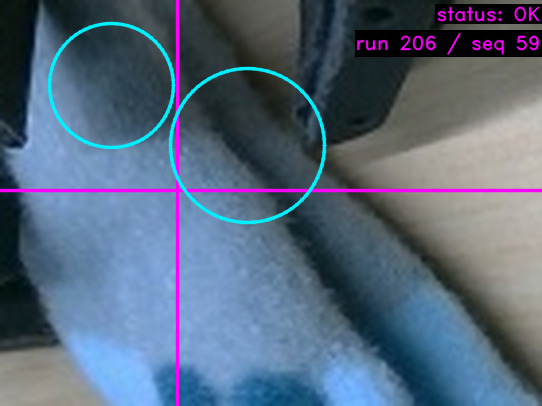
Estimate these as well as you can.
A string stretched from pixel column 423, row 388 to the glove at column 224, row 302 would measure 2 cm.
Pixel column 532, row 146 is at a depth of 10 cm.
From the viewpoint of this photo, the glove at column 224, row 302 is 10 cm away.
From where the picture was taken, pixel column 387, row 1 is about 7 cm away.
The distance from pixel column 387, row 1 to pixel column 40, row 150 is 7 cm.
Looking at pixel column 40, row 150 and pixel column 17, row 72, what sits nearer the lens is pixel column 17, row 72.
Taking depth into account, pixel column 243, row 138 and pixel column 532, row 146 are 3 cm apart.
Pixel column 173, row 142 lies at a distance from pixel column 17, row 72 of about 2 cm.
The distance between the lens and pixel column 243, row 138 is 10 cm.
